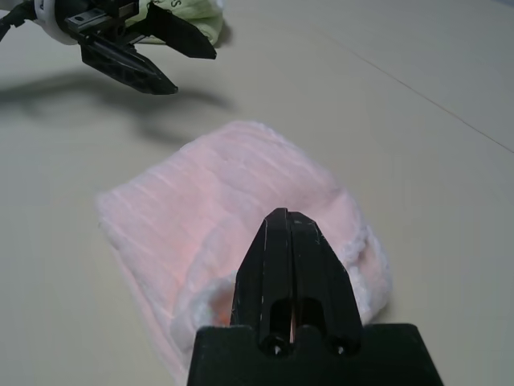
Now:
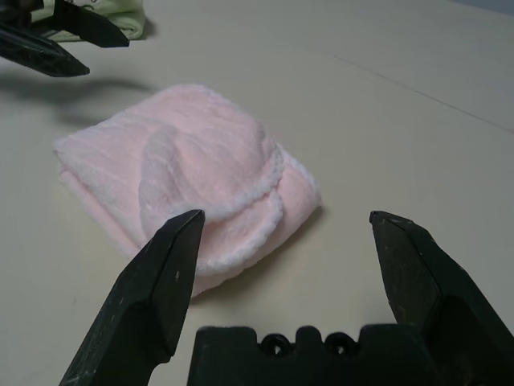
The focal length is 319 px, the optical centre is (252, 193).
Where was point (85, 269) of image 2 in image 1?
[107, 362]
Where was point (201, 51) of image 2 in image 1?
[277, 72]
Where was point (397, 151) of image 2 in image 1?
[493, 249]
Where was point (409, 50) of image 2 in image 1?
out of view
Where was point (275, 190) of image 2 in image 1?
moved
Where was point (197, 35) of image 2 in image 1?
[275, 50]
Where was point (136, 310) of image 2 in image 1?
on the gripper
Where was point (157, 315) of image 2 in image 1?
on the gripper
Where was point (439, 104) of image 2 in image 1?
out of view
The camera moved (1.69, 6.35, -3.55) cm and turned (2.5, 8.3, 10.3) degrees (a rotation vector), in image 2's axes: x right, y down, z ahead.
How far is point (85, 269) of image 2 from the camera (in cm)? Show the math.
In image 1: (107, 362)
Lens distortion: small
Without the rotation = (107, 362) rotated by (-2.5, -8.3, -10.3) degrees = (81, 424)
Disparity in y = 424 - 269 = 155 px
Pixels from centre = 424 - 193 = 231 px
Depth = (focal length * move down - pixels from centre * move ahead) / disparity = (319 * 6.35 - 231 * (-3.55)) / 155 = (2025.65 - (-820.05)) / 155 = 2845.7 / 155 = 18.4 cm
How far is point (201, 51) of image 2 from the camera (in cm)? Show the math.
In image 1: (277, 72)
Lens distortion: small
Without the rotation = (277, 72) rotated by (-2.5, -8.3, -10.3) degrees = (210, 89)
Disparity in y = 89 - 51 = 38 px
Pixels from centre = 89 - 193 = -104 px
Depth = (focal length * move down - pixels from centre * move ahead) / disparity = (319 * 6.35 - (-104) * (-3.55)) / 38 = (2025.65 - 369.2) / 38 = 1656.45 / 38 = 43.6 cm
